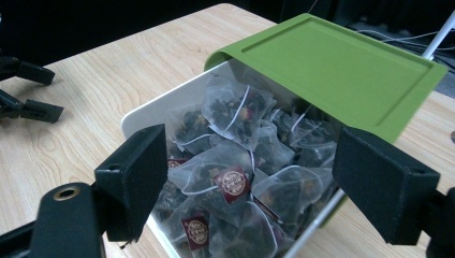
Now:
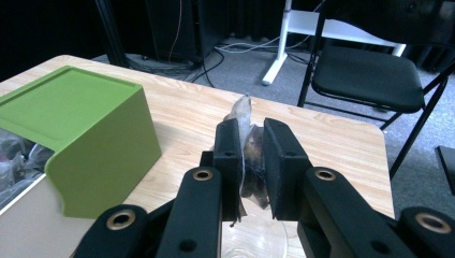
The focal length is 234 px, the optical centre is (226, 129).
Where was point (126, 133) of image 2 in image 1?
hidden
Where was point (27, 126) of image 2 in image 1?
[302, 88]
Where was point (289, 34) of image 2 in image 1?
[445, 33]
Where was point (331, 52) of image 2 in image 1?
out of view
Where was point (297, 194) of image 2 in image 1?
on the gripper
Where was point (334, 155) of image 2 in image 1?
out of view
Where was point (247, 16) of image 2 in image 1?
[393, 0]
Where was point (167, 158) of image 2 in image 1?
hidden
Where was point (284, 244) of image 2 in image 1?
out of view
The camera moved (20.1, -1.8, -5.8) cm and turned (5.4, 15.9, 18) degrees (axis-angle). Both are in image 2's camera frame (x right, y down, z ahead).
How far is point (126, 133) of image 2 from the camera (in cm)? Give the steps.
Match in image 1: hidden, so can't triangulate
Estimated depth ~ 27.8 cm
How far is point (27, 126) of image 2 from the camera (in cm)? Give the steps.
Match in image 1: (302, 88)
Lens distortion: small
Corrected for the turn = (302, 88) rotated by (-5.4, -15.9, -18) degrees = (223, 101)
Disparity in x = 223 - 27 = 196 px
Pixels from centre = 223 - 226 = -3 px
Depth = (focal length * move right - pixels from centre * move ahead) / disparity = (234 * 20.1 - (-3) * (-5.8)) / 196 = (4703.4 - 17.4) / 196 = 4686 / 196 = 23.9 cm
